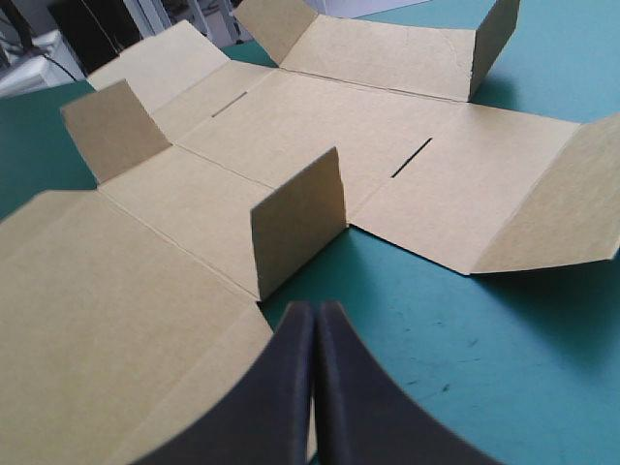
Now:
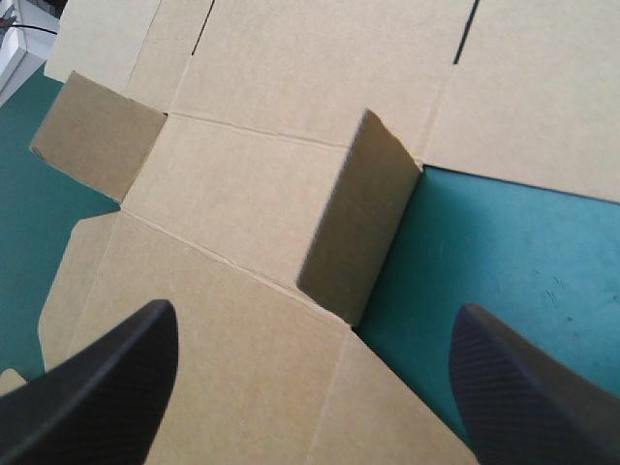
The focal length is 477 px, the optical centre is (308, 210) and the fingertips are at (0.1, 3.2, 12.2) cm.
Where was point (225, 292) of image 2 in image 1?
[162, 263]
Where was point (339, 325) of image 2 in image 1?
[247, 299]
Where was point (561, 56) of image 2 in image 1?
[455, 192]
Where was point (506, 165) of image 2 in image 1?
[401, 237]
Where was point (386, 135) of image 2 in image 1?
[336, 173]
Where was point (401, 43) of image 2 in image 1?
[363, 157]
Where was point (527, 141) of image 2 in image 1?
[419, 228]
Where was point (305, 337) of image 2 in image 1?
[216, 303]
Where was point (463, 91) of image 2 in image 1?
[391, 192]
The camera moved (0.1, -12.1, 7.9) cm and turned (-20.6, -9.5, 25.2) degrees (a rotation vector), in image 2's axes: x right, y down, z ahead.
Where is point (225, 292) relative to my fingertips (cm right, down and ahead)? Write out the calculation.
Same point in image 1: (162, 263)
Lens distortion: small
Without the rotation = (162, 263) rotated by (20.6, 9.5, -25.2) degrees = (241, 135)
Shift in y = 135 - 292 = -157 px
Pixels from centre = 135 - 210 = -75 px
Depth = (focal length * move down - pixels from centre * move ahead) / shift = (477 * (-12.1) - (-75) * 7.9) / (-157) = (-5771.7 - (-592.5)) / (-157) = -5179.2 / (-157) = 33.0 cm
Right of the camera = (x - centre x) * depth / focal length = (225 - 308) * 33.0 / 477 = -5.7 cm
Down from the camera = (y - centre y) * depth / focal length = (292 - 210) * 33.0 / 477 = 5.7 cm
From the fingertips = (right, down, depth) - fingertips = (-5.7, 5.7, 33.0) - (0.1, 3.2, 12.2) = (-5.8, 2.5, 20.8) cm
Would the fingertips close on that exact spot? no
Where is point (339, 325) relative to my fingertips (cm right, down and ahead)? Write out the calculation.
Same point in image 1: (247, 299)
Lens distortion: small
Without the rotation = (247, 299) rotated by (20.6, 9.5, -25.2) degrees = (331, 131)
Shift in y = 131 - 325 = -194 px
Pixels from centre = 131 - 210 = -79 px
Depth = (focal length * move down - pixels from centre * move ahead) / shift = (477 * (-12.1) - (-79) * 7.9) / (-194) = (-5771.7 - (-624.1)) / (-194) = -5147.6 / (-194) = 26.5 cm
Right of the camera = (x - centre x) * depth / focal length = (339 - 308) * 26.5 / 477 = 1.7 cm
Down from the camera = (y - centre y) * depth / focal length = (325 - 210) * 26.5 / 477 = 6.4 cm
From the fingertips = (right, down, depth) - fingertips = (1.7, 6.4, 26.5) - (0.1, 3.2, 12.2) = (1.6, 3.2, 14.3) cm
Would the fingertips close on that exact spot? no
